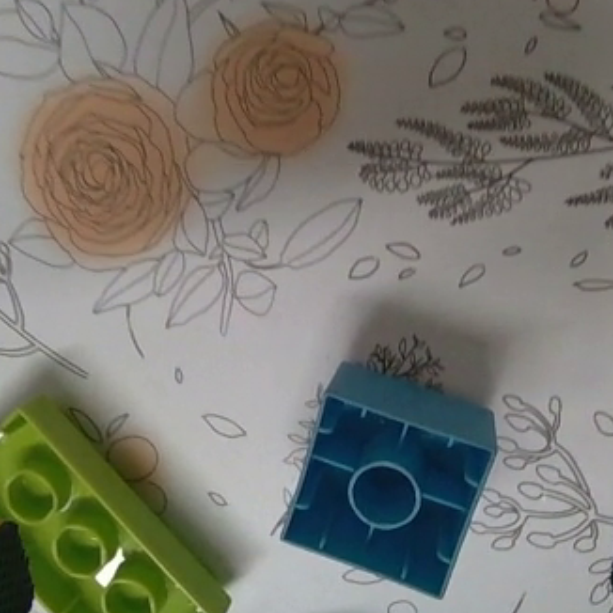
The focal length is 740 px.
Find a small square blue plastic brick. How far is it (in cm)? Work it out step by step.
Location: (388, 476)
Opposite edges: (359, 567), (423, 388)
Span in pixels = √((423 - 359)² + (567 - 388)²) = 190 px
Physical span ≈ 3.5 cm
Depth = focal length · physical span / span in pixels = 740 · 3.5 / 190 = 13.6 cm
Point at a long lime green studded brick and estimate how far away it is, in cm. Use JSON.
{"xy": [110, 540], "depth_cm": 16.2}
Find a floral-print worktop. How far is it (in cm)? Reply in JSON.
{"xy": [495, 44], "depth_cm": 13.7}
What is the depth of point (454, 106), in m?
0.14
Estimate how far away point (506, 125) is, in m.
0.14
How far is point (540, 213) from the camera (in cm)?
14.0
